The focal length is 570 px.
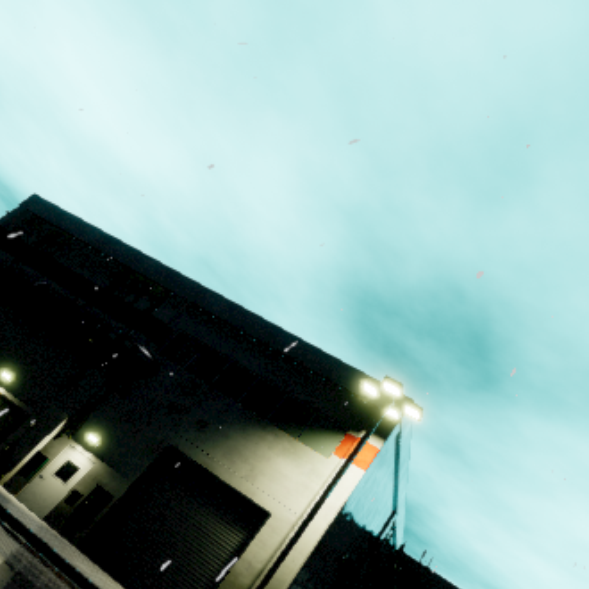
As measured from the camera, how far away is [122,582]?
1969 centimetres

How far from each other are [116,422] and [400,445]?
11.4 metres

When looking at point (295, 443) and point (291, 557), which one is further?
point (295, 443)

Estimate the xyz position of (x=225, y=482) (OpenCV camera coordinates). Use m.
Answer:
(-2.37, 7.02, 21.03)

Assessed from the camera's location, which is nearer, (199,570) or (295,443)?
(199,570)

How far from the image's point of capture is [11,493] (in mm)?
22082

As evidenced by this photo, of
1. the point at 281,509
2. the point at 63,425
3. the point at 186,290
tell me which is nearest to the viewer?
the point at 281,509

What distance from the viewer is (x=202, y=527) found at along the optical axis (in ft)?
67.1

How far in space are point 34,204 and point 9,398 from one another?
1161cm

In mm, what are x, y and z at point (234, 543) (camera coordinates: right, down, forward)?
(-1966, 8809, 19923)

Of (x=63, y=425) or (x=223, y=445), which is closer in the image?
(x=223, y=445)

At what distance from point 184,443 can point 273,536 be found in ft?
16.8

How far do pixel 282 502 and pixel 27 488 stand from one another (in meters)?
9.46

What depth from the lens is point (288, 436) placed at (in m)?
21.9

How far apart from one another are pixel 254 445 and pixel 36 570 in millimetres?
10622

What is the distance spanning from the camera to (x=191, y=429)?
74.4ft

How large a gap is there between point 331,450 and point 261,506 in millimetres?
3197

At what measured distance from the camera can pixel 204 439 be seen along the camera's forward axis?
22.3m

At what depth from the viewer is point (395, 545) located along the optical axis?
34669mm

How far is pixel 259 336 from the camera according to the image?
24.8m

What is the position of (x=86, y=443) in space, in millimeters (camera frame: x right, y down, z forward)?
(-7760, 5889, 22952)

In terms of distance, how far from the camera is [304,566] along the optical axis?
18896 millimetres

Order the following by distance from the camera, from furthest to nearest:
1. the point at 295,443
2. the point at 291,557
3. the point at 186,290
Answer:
1. the point at 186,290
2. the point at 295,443
3. the point at 291,557
